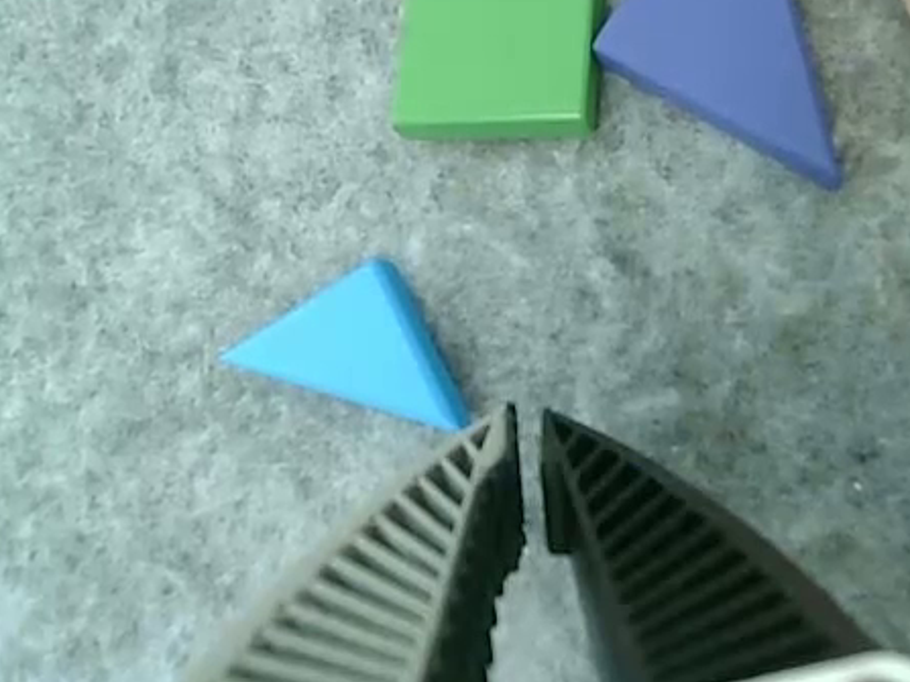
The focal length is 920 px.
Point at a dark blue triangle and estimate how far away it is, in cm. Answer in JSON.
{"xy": [723, 9], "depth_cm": 15.5}
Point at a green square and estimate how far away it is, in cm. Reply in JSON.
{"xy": [501, 33], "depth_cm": 16.1}
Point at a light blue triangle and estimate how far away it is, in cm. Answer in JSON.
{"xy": [349, 347], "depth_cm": 15.0}
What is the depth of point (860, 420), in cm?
14.1
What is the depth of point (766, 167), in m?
0.153
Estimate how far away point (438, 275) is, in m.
0.159
